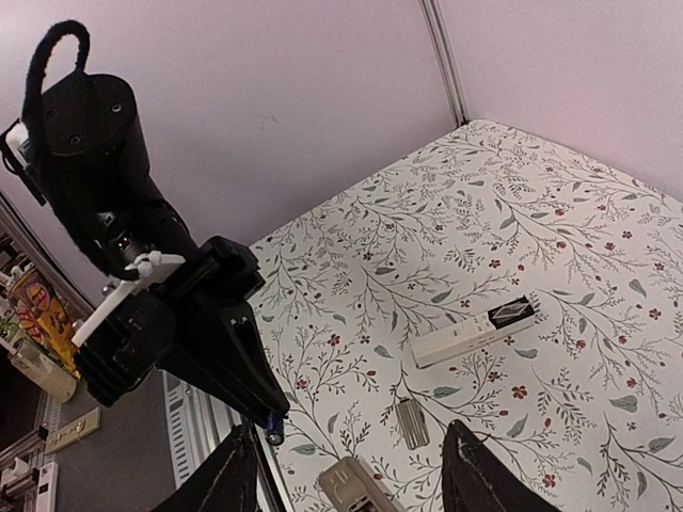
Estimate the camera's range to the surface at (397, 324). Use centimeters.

47.5 cm

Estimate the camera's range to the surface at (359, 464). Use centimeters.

33.6 cm

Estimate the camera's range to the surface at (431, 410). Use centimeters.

36.7 cm

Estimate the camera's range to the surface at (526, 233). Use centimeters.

50.1 cm

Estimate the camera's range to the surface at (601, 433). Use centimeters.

26.7 cm

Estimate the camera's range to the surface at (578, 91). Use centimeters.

51.4 cm

